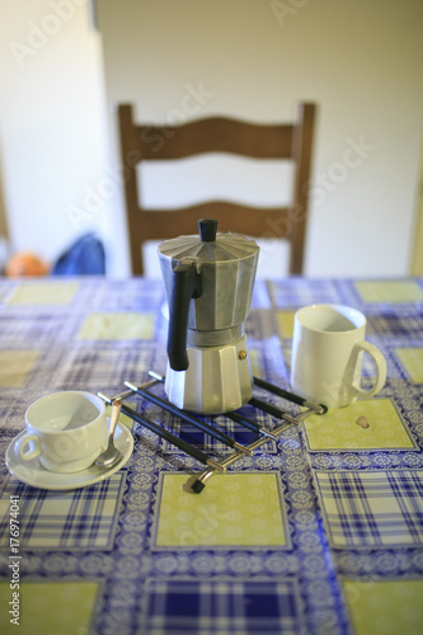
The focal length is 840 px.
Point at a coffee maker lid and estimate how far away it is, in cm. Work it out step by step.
Position in the image: (210, 245)
Edge pixels: (159, 245), (257, 245)
Size in the image = 257 - 159 = 98 px
Actual size ≈ 10.2 cm
Distance = focal length * actual size / size in the image = 840 * 10.2 / 98 = 87.4 cm
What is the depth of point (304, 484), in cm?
82.9
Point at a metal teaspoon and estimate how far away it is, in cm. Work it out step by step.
Position in the image: (111, 447)
Edge pixels: (107, 466), (118, 399)
Size in the image = sqrt((118 - 107)^2 + (466 - 399)^2) = 68 px
Actual size ≈ 6.9 cm
Distance = focal length * actual size / size in the image = 840 * 6.9 / 68 = 85.2 cm
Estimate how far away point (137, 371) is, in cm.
102.9
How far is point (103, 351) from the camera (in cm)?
108.4
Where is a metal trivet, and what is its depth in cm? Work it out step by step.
Position in the image: (212, 429)
Edge pixels: (98, 394), (324, 412)
Size in the image = sqrt((324 - 98)^2 + (412 - 394)^2) = 227 px
Actual size ≈ 23.6 cm
Distance = focal length * actual size / size in the image = 840 * 23.6 / 227 = 87.3 cm
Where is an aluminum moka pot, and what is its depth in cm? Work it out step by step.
Position in the image: (207, 318)
Edge pixels: (207, 412), (210, 219)
Size in the image = sqrt((210 - 207)^2 + (412 - 219)^2) = 193 px
Actual size ≈ 20.3 cm
Distance = focal length * actual size / size in the image = 840 * 20.3 / 193 = 88.4 cm
